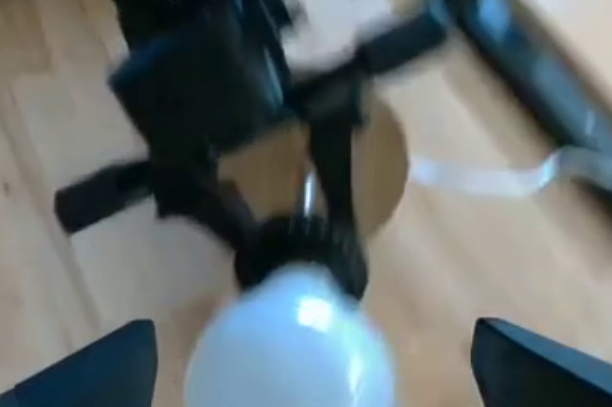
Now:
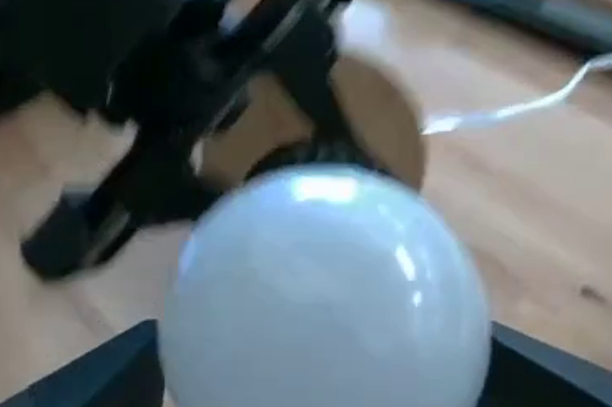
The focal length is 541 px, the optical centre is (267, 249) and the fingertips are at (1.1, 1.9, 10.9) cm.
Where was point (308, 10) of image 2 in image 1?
[354, 85]
